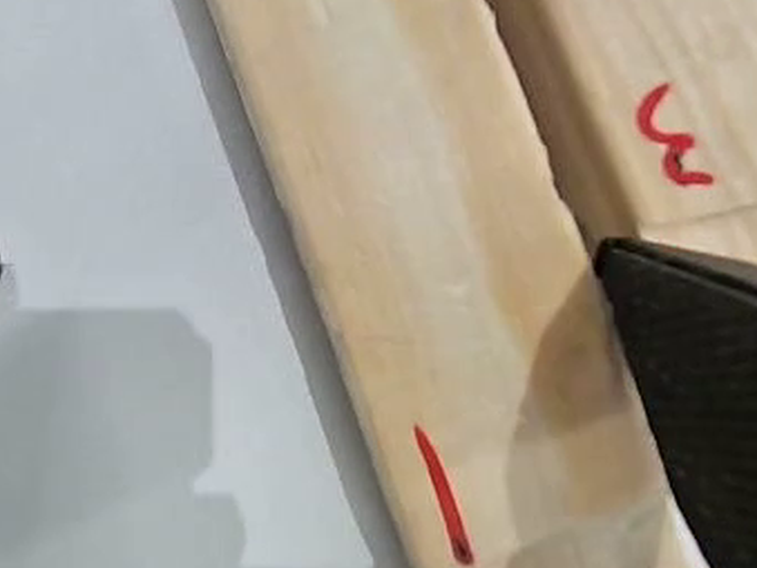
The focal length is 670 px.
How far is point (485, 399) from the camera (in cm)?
9.8
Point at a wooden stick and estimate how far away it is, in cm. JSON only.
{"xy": [443, 251], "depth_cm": 10.1}
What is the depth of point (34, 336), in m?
0.112
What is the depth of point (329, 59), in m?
0.106
